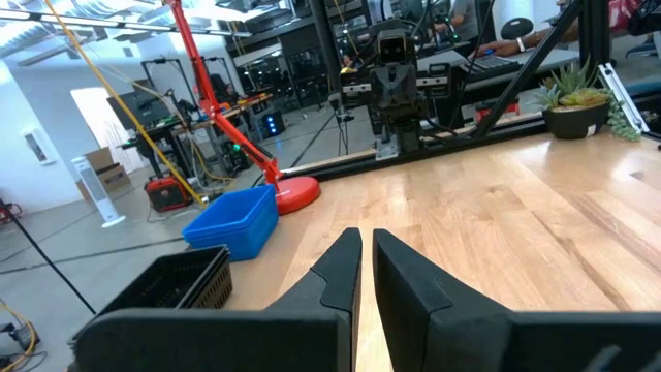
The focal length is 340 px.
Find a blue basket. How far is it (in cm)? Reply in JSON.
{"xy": [240, 206], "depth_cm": 63.6}
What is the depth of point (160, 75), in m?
4.402
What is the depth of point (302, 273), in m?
0.454
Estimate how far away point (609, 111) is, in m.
0.582
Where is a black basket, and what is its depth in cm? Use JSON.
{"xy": [176, 284], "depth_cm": 46.4}
